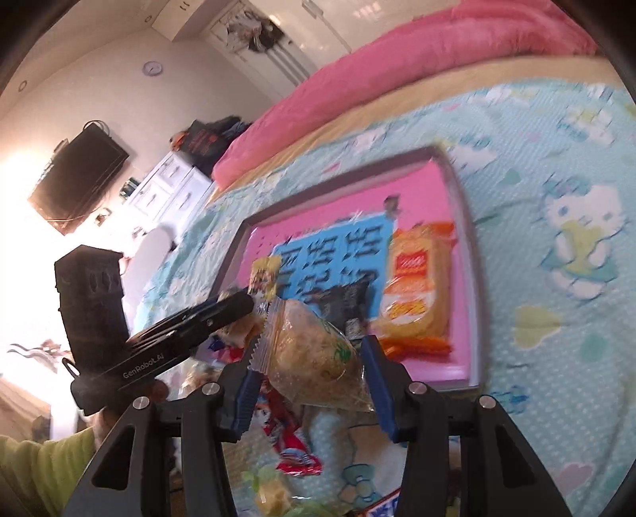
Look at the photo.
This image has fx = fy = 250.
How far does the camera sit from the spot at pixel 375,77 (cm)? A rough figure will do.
About 40 cm.
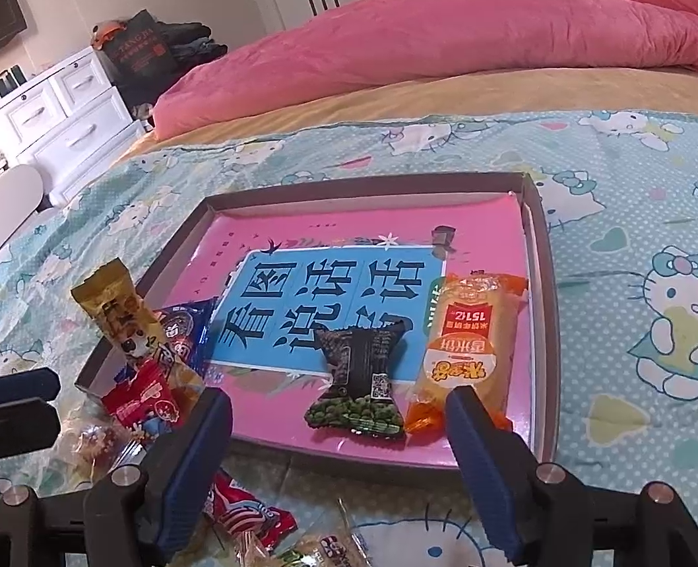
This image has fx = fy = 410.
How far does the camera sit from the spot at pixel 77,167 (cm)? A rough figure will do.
About 124 cm.
